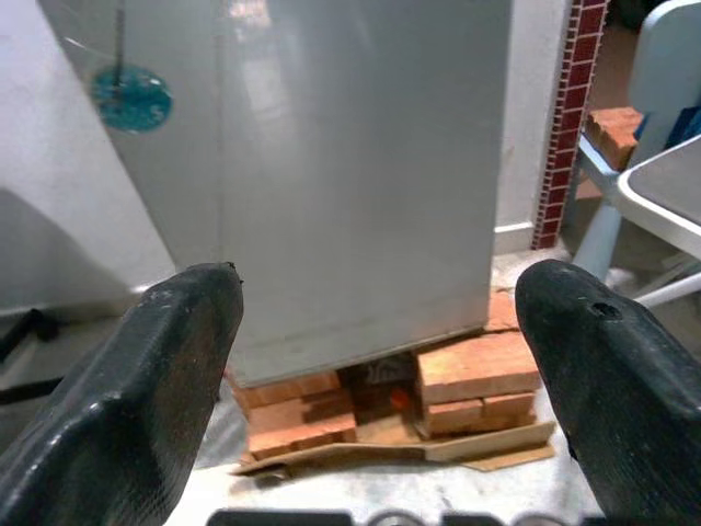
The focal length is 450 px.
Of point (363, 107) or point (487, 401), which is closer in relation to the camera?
point (363, 107)

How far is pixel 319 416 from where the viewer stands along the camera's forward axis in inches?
34.68

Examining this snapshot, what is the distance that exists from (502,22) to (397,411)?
0.730 m

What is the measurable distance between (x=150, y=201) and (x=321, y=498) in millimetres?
627

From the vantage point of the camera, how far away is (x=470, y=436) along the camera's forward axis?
83.3cm

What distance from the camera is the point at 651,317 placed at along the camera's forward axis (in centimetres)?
7.3

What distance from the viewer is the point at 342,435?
0.862 meters

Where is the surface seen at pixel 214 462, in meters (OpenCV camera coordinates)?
(-0.290, 0.413, 0.922)

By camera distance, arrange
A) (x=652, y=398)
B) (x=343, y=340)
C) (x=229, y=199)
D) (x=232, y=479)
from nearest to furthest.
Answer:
(x=652, y=398), (x=229, y=199), (x=343, y=340), (x=232, y=479)

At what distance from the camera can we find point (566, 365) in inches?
3.24

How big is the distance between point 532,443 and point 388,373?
0.322m

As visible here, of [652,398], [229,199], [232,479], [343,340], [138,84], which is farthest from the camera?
[232,479]

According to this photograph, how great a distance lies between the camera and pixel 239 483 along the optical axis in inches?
34.73

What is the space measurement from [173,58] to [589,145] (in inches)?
38.88

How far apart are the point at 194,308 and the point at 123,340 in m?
0.013

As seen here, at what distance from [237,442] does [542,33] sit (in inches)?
41.83

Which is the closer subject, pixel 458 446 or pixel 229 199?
pixel 229 199

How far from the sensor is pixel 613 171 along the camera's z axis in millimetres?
970

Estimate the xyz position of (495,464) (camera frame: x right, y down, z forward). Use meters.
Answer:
(0.265, 0.374, 0.829)

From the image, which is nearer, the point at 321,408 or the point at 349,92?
the point at 349,92

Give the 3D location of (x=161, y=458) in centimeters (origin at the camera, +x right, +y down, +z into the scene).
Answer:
(-2.8, 2.9, 6.5)

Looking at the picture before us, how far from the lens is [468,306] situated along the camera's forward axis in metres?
0.775

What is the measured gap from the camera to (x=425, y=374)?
0.782m
